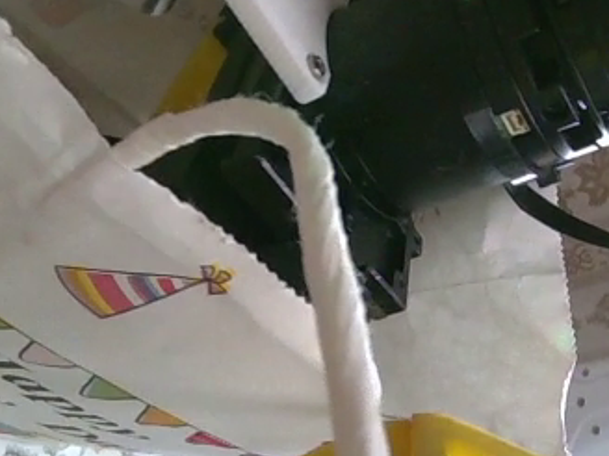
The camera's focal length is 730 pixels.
**Give me the range from the camera to the surface at (60,171). Tell me briefly.**
About 12.6 centimetres.

**Give me the range from the camera to the surface at (86,266). Tell me briefly.**
About 14.4 centimetres.

**Give me the range from the camera to the surface at (153,73). Tell me briefly.**
About 28.5 centimetres.

**Give me the range from the camera to the surface at (546,323). Tell me briefly.**
About 21.5 centimetres.

